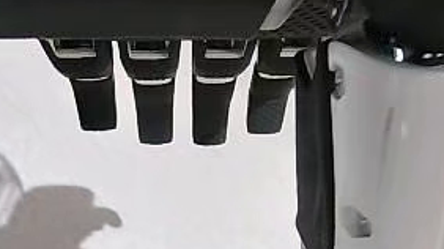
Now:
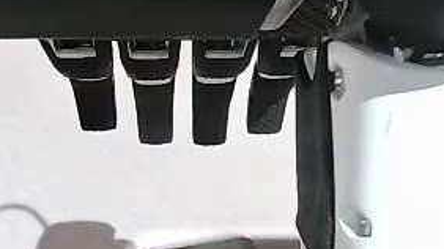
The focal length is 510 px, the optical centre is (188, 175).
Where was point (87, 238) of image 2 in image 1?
out of view
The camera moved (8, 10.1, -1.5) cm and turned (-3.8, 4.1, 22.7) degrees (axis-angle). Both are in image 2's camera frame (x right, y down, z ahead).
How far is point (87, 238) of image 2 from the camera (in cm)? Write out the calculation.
Same point in image 1: out of view, so can't triangulate
Estimated depth ~ 60.9 cm
